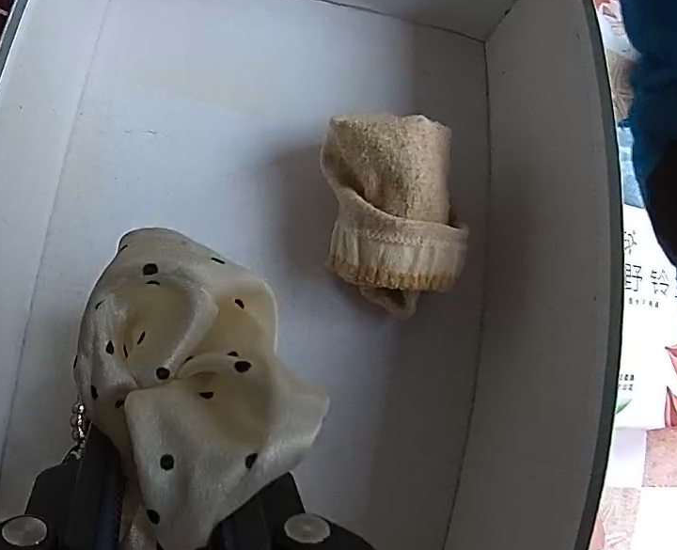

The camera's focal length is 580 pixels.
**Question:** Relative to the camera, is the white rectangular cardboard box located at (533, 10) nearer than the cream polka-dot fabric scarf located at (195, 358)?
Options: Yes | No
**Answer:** No

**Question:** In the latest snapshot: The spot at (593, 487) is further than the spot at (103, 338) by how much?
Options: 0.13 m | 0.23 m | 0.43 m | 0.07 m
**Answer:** 0.07 m

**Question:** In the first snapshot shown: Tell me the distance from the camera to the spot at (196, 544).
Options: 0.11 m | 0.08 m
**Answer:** 0.08 m

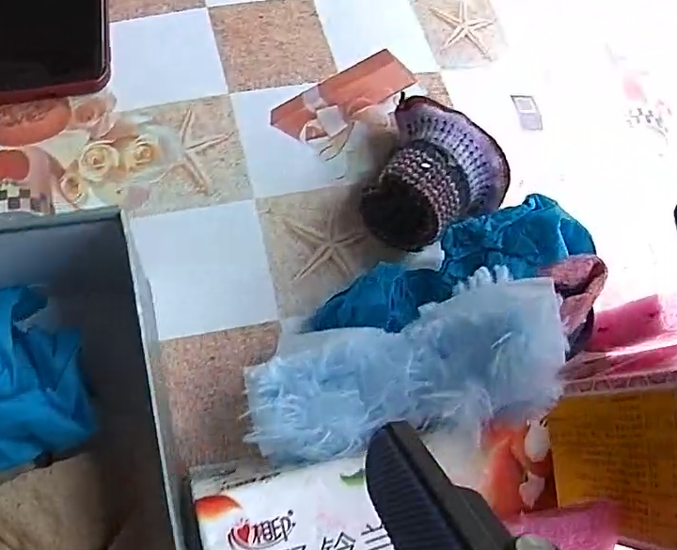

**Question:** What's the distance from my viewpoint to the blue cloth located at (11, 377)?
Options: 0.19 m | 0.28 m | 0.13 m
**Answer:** 0.19 m

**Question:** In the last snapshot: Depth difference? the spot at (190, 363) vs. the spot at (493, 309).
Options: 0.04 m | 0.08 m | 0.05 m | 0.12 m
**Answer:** 0.05 m

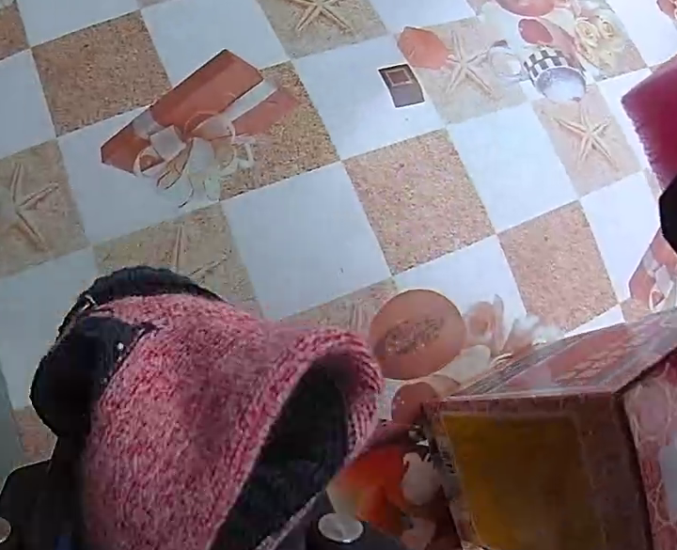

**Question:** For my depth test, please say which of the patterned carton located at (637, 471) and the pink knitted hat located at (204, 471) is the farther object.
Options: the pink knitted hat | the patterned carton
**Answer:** the patterned carton

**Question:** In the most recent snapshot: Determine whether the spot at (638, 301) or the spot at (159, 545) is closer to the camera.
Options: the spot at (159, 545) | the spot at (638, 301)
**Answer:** the spot at (159, 545)

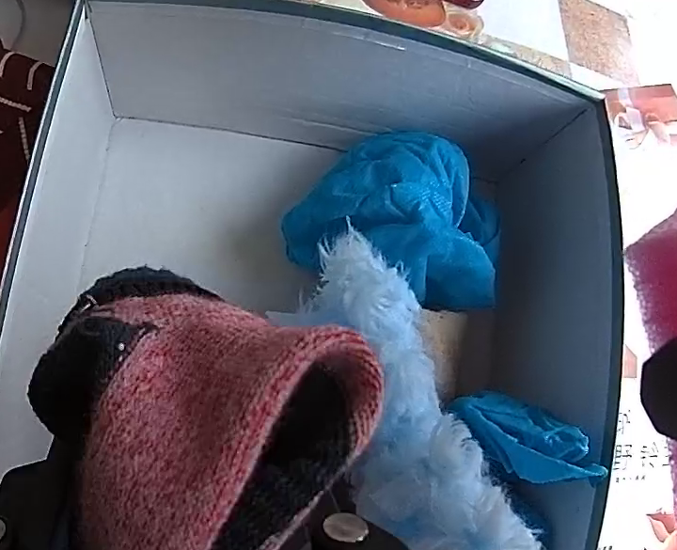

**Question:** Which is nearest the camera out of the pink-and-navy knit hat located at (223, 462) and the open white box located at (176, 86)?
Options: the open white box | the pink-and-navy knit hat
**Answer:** the pink-and-navy knit hat

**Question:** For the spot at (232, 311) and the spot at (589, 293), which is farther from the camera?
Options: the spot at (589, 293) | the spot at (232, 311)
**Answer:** the spot at (589, 293)

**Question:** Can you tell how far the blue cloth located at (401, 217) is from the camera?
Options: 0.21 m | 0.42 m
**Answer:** 0.21 m

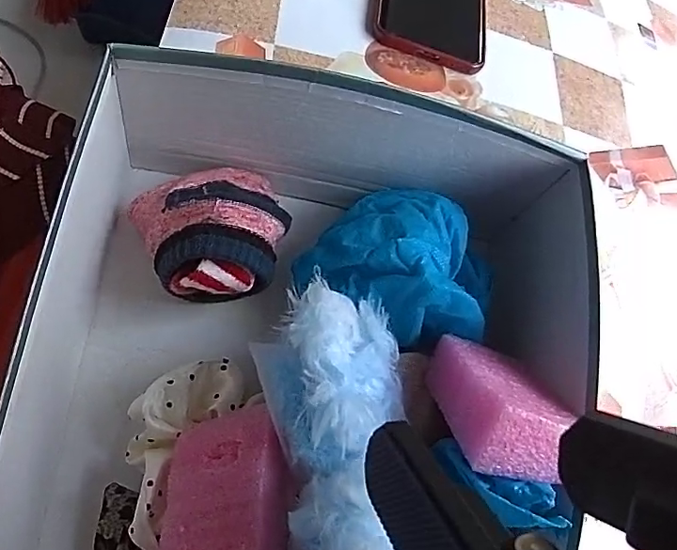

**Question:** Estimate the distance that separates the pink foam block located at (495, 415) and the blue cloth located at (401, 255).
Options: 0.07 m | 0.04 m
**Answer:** 0.07 m

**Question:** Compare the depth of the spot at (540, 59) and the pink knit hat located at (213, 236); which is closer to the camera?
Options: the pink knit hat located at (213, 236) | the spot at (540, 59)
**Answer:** the pink knit hat located at (213, 236)

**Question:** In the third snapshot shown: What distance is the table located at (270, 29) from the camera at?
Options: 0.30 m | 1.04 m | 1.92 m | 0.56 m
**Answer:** 0.30 m

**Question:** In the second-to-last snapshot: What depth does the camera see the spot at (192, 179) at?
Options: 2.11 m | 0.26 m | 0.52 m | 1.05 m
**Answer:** 0.26 m

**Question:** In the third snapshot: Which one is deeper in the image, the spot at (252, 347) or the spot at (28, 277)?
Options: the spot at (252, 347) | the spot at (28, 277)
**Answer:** the spot at (28, 277)

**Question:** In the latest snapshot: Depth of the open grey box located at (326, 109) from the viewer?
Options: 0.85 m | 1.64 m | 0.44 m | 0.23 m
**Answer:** 0.23 m

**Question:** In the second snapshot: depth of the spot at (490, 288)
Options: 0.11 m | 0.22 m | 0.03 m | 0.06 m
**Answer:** 0.22 m

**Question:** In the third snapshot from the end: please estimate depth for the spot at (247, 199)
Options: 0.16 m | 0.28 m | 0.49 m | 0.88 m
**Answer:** 0.28 m

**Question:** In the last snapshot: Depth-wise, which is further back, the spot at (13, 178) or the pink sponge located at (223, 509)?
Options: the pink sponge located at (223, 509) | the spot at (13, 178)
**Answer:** the spot at (13, 178)

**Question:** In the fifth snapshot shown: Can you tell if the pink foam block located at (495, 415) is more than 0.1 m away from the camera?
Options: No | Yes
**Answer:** Yes

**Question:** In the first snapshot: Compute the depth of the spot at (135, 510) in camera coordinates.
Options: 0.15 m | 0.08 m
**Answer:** 0.08 m

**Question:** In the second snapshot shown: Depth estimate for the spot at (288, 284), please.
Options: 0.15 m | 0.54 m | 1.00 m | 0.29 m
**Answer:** 0.29 m

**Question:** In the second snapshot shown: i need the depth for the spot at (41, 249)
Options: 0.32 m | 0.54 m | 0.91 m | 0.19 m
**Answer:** 0.19 m

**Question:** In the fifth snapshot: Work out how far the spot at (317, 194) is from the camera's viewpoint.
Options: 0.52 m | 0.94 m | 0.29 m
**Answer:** 0.29 m

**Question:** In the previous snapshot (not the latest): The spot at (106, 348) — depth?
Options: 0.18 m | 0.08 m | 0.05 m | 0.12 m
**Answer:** 0.08 m

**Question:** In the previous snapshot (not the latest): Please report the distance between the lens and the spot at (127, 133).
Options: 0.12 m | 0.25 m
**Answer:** 0.25 m

